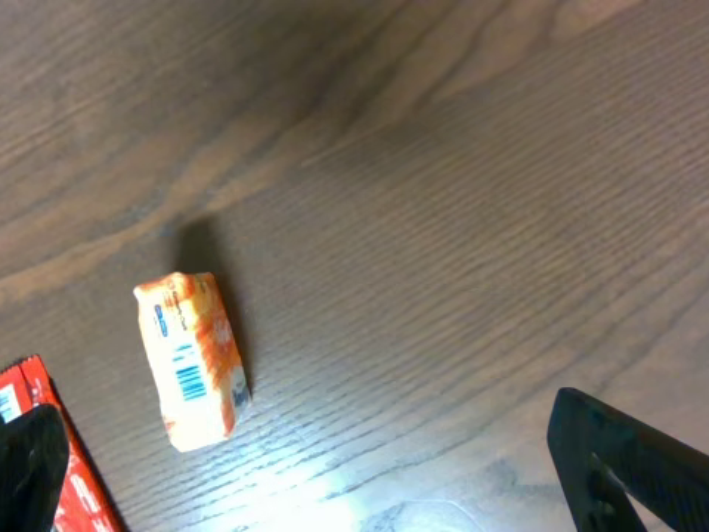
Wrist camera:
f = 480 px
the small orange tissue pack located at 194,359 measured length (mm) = 74
